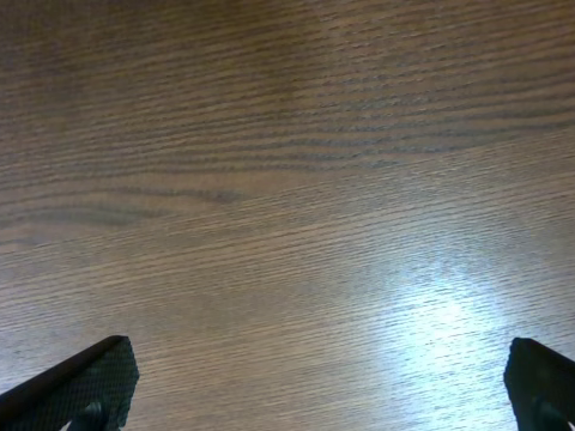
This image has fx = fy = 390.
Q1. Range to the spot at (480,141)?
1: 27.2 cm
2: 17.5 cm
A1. 2: 17.5 cm

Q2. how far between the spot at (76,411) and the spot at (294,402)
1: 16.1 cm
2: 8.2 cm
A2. 1: 16.1 cm

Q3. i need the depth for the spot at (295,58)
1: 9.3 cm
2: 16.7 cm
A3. 2: 16.7 cm

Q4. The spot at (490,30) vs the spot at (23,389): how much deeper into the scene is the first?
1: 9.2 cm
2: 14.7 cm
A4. 1: 9.2 cm

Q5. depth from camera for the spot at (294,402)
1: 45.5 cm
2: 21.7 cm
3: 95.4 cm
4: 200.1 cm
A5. 2: 21.7 cm

